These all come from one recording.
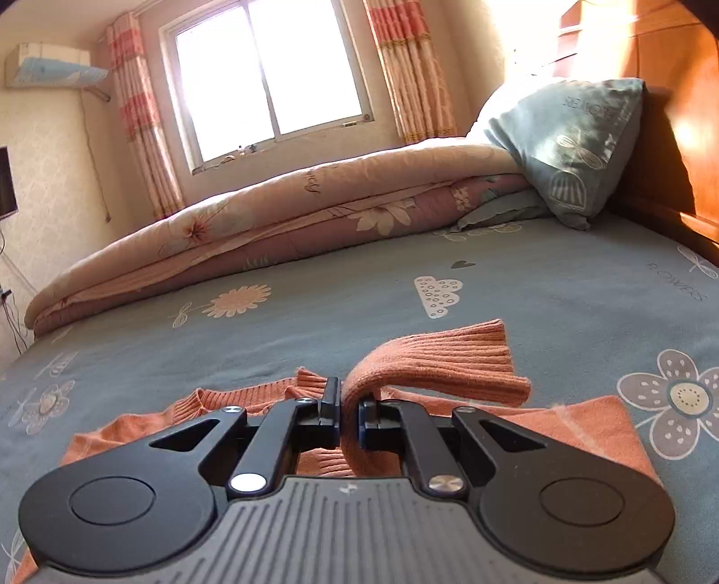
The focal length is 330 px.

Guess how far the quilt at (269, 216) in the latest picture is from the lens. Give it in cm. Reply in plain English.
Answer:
The depth is 76.7 cm.
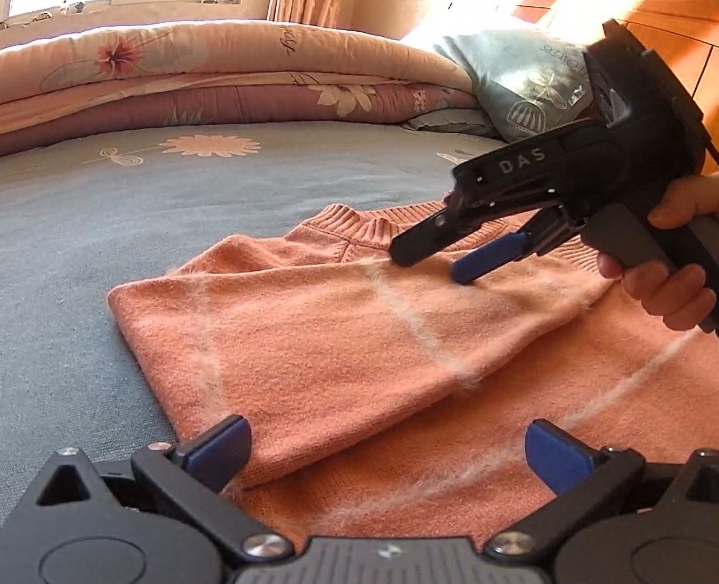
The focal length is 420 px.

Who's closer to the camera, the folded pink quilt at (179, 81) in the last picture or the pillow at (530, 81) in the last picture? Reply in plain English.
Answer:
the folded pink quilt
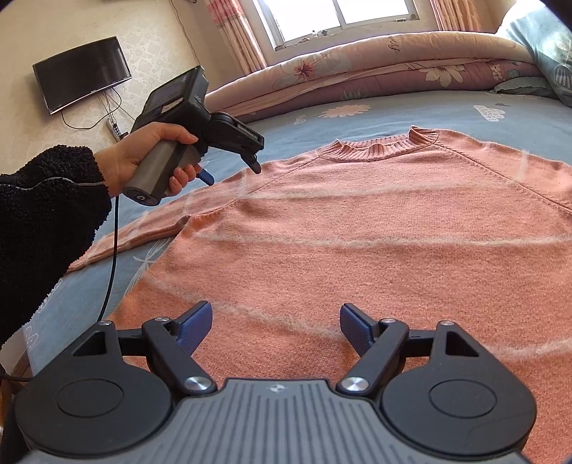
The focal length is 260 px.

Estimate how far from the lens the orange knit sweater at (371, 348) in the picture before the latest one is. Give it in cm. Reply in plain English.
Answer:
I'd estimate 22.0 cm.
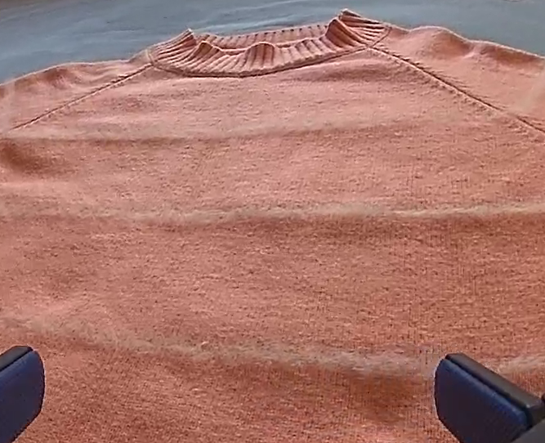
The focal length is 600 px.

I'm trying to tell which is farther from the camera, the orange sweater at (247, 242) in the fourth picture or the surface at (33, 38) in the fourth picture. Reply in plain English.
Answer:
The farther one is the surface at (33, 38) in the fourth picture.
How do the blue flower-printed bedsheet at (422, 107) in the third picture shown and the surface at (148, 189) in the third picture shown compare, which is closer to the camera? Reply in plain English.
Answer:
That's the surface at (148, 189) in the third picture shown.
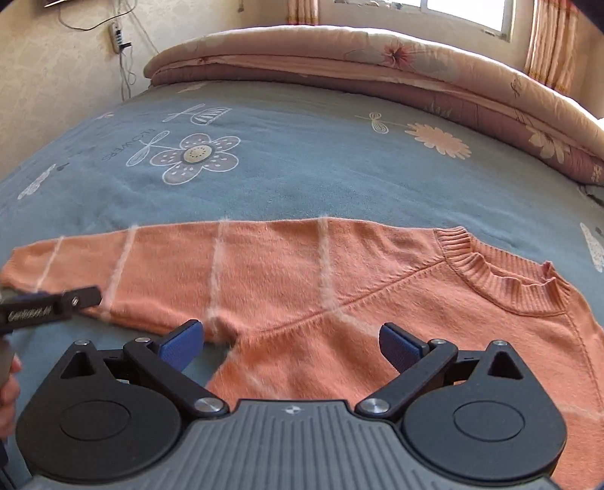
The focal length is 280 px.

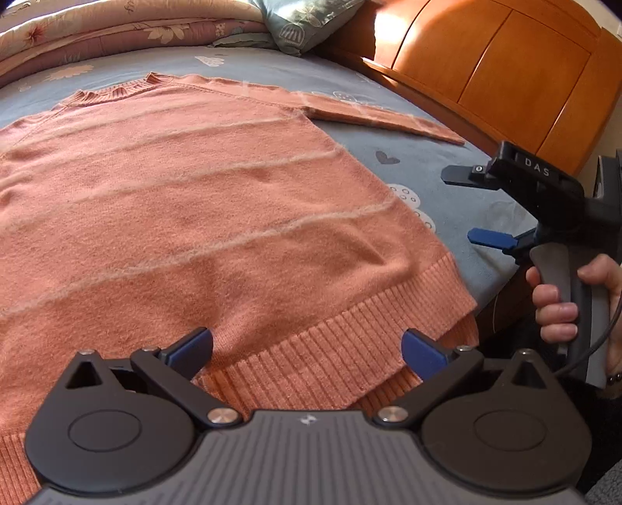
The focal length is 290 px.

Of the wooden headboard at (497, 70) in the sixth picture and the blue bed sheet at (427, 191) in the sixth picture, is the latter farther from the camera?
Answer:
Nope
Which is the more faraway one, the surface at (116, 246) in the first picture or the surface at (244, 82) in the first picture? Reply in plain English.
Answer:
It would be the surface at (244, 82) in the first picture.
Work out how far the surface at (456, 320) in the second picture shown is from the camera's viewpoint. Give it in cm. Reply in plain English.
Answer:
I'd say 25.4 cm.
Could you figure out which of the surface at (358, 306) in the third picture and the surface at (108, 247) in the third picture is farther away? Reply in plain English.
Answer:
My answer is the surface at (108, 247) in the third picture.
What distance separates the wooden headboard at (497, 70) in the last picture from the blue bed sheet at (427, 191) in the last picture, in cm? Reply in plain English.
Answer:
I'd say 55.1 cm.
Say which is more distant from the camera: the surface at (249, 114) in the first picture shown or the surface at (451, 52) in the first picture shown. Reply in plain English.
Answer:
The surface at (249, 114) in the first picture shown.
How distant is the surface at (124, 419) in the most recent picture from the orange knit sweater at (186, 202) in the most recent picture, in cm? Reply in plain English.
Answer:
Roughly 18.9 cm.
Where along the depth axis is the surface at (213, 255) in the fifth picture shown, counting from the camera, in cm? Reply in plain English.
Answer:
Looks like 27.4 cm.
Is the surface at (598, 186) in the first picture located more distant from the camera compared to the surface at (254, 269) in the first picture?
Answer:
Nope
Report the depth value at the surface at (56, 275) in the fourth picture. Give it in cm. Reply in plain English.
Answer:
About 29.0 cm from the camera.
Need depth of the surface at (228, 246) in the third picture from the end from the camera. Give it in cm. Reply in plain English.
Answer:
Maybe 29.0 cm.
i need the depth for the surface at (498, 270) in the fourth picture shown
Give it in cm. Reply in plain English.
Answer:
Approximately 24.9 cm.
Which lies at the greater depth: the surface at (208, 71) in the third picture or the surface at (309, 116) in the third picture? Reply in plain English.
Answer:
I'd go with the surface at (208, 71) in the third picture.
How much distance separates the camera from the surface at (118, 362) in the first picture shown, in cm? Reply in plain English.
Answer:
It's about 52.8 cm away.
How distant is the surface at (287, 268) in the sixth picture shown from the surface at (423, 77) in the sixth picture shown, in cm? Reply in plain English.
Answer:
I get 81.2 cm.
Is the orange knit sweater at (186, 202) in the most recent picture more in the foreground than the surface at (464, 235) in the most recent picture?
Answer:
Yep
